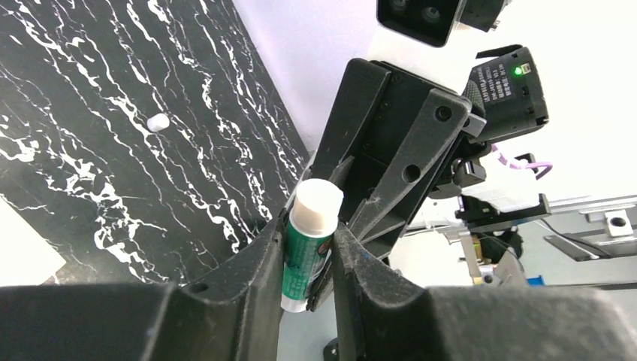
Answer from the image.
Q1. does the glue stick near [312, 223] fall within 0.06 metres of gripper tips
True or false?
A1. True

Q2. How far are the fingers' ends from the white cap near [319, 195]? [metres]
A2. Approximately 0.035 metres

